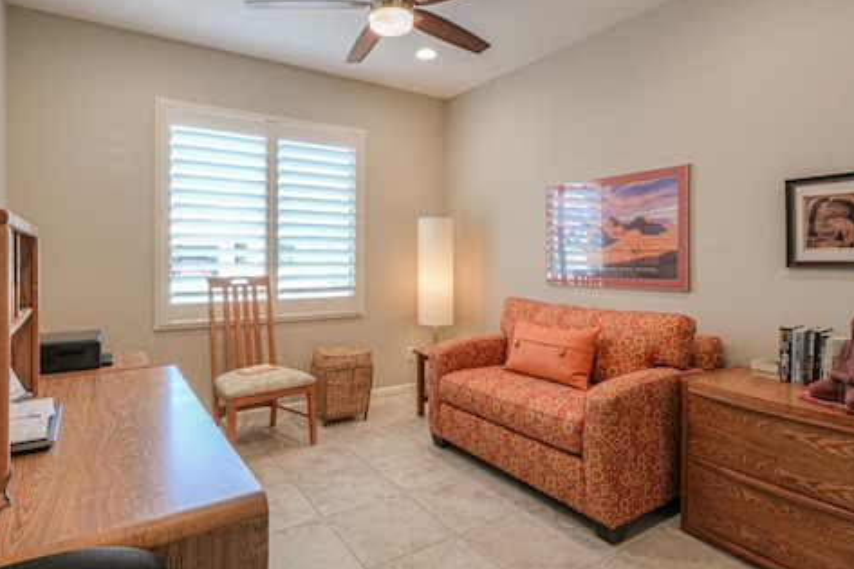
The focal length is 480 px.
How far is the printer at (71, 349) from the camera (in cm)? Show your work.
Opposite edges: (40, 354), (103, 349)
Real size ≈ 28.9 cm
Size in pixels = sqrt((103 - 40)^2 + (354 - 349)^2) = 63 px
Distance from the camera = focal length * real size / size in pixels = 480 * 28.9 / 63 = 220.2 cm
